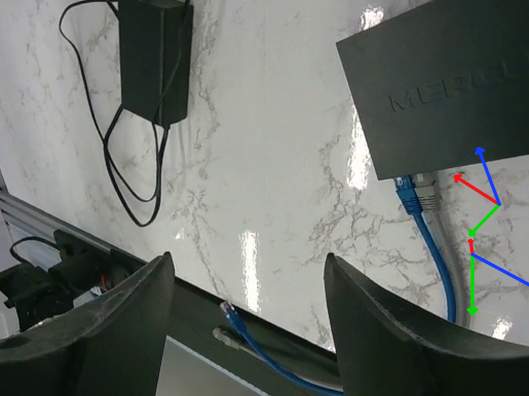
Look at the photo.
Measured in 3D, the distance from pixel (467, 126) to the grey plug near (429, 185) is 52 millimetres.
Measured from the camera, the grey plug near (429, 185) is 281 millimetres away.
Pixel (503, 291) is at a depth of 298 millimetres.
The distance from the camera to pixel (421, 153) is 265 millimetres.
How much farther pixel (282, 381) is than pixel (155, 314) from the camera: 371 millimetres.
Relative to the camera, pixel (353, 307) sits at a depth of 106 millimetres.
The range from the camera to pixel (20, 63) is 539 millimetres.
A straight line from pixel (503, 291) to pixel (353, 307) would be 249 millimetres long.
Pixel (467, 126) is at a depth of 244 millimetres.
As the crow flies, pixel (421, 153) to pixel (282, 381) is 349 millimetres.
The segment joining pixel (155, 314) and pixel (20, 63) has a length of 562 millimetres.
